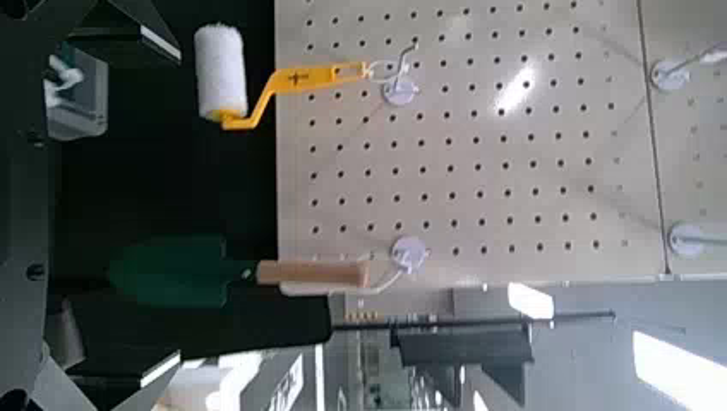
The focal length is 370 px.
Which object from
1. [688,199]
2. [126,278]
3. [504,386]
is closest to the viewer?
[126,278]

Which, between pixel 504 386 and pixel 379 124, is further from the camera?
pixel 504 386

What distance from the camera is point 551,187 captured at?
384 millimetres

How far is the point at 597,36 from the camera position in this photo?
0.395 m

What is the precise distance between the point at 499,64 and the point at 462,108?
6.4 centimetres

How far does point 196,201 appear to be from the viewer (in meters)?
0.414

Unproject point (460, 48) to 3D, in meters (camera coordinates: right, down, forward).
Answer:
(0.103, -0.174, 0.401)

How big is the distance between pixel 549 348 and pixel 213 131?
2.802m

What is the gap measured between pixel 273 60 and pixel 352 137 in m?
0.137

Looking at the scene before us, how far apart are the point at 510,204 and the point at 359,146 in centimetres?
16.9

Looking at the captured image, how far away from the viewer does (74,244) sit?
414 mm

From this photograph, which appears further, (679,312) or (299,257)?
(679,312)

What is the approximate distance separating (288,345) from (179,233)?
176 mm

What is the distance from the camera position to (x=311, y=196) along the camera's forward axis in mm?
394

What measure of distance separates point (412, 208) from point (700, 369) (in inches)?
125.23

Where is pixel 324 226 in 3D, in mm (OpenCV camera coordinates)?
(-42, 20, 390)

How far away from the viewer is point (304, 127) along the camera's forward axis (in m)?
0.401

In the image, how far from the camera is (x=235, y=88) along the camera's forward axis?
1.126 feet

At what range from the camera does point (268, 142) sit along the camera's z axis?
41.9 centimetres

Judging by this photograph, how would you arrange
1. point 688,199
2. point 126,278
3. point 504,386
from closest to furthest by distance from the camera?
point 126,278
point 688,199
point 504,386

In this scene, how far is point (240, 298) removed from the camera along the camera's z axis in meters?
0.417

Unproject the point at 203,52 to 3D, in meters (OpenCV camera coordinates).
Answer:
(-0.148, -0.143, 0.337)

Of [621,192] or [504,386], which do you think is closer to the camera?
[621,192]
